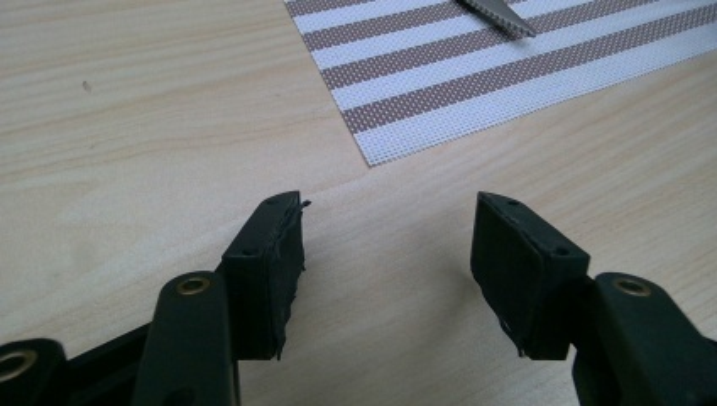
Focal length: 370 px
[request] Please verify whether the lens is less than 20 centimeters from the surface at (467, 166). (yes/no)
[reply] yes
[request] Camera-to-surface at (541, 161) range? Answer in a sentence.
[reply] The z-distance from the camera to the surface at (541, 161) is 13.3 centimeters.
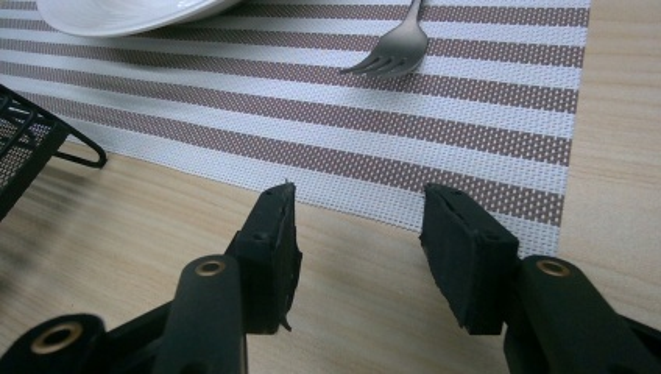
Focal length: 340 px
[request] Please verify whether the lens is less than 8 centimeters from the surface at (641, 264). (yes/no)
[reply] no
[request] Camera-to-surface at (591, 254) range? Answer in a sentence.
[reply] The z-distance from the camera to the surface at (591, 254) is 10.3 centimeters.
